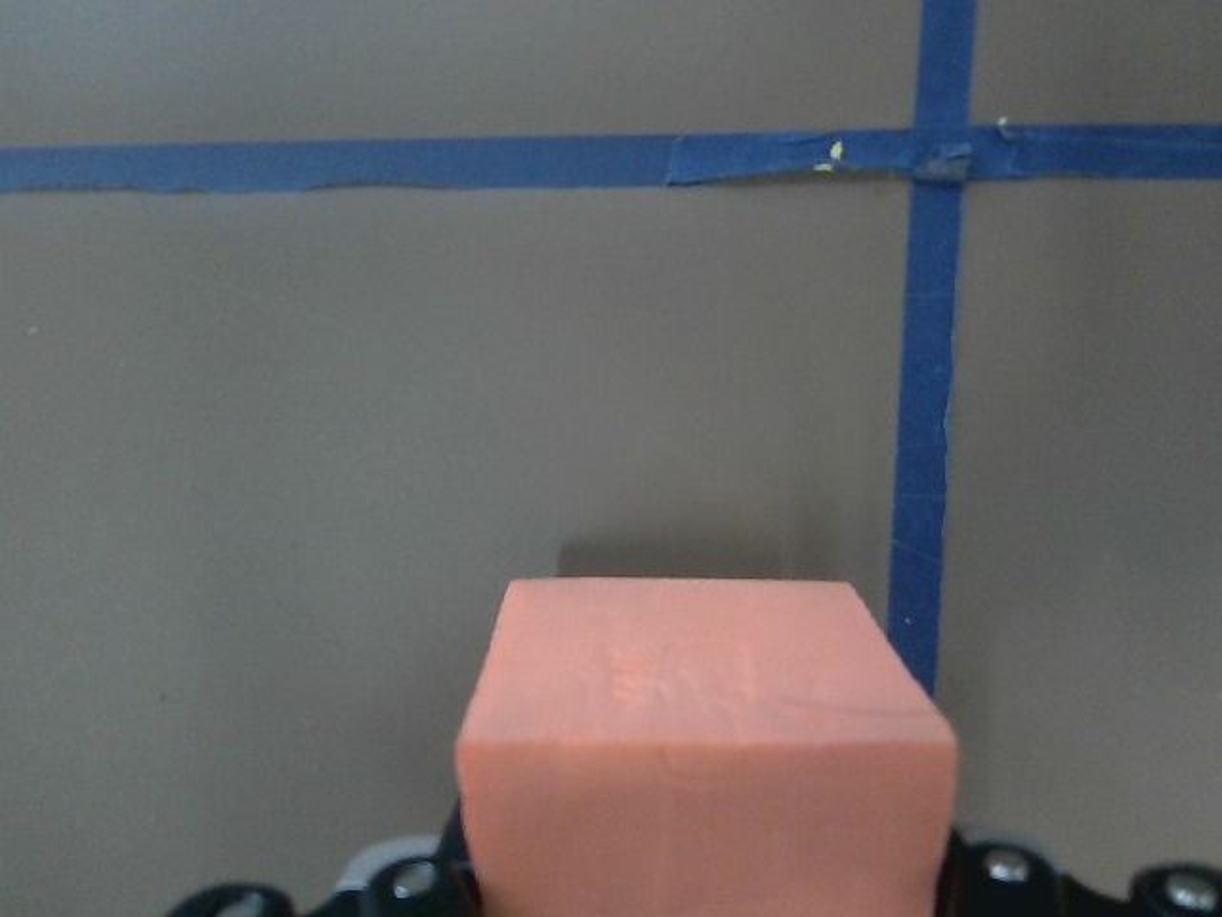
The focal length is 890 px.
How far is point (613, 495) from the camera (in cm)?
17.9
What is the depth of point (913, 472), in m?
0.172
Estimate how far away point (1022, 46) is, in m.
0.164
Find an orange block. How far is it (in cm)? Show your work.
Position in the image: (684, 746)
Edges: (457, 747), (955, 747)
Size in the image = 955 − 457 = 498 px
Real size ≈ 6.5 cm
Depth = focal length × real size / size in the image = 890 × 6.5 / 498 = 11.6 cm
